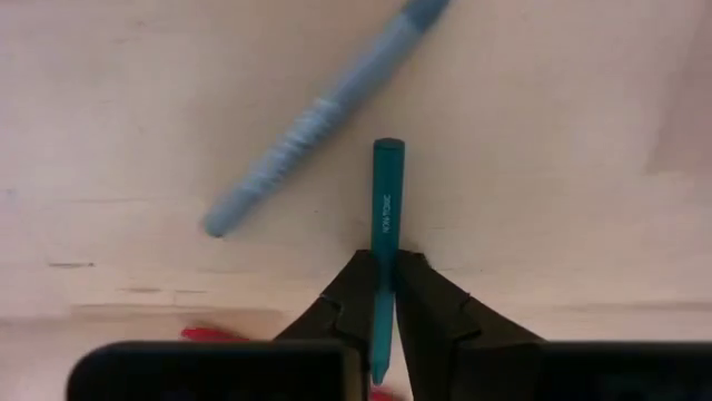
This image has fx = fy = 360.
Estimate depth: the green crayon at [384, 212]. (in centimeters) About 10.0 centimeters
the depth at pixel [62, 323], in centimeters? About 12.5 centimeters
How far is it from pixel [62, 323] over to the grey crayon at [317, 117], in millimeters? About 117 millimeters
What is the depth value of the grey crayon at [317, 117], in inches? About 3.6 inches
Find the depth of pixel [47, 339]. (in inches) About 5.0 inches
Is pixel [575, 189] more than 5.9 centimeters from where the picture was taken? Yes
